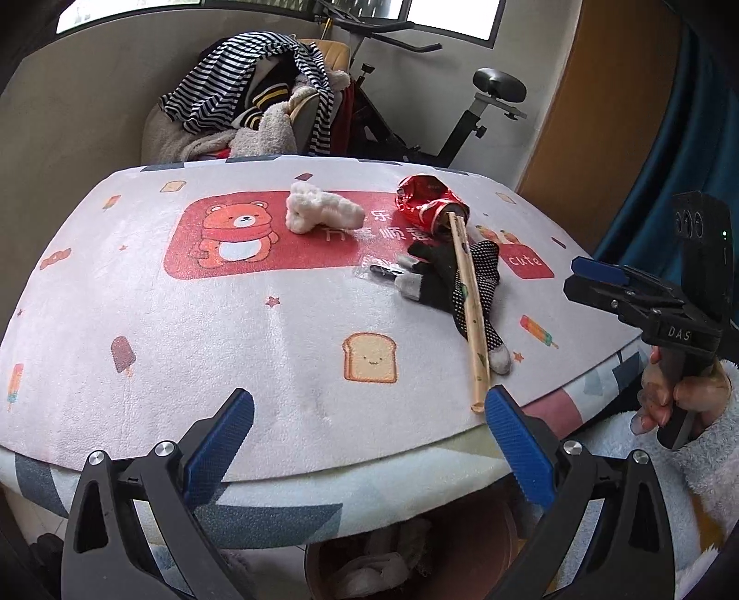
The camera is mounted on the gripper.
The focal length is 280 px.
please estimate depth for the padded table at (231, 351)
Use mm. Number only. 188
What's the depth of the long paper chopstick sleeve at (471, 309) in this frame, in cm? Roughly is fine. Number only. 23
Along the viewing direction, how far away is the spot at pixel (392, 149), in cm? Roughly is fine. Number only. 87
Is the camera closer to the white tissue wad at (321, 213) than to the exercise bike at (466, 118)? yes
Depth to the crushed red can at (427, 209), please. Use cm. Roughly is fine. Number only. 31
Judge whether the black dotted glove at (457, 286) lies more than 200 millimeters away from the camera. yes
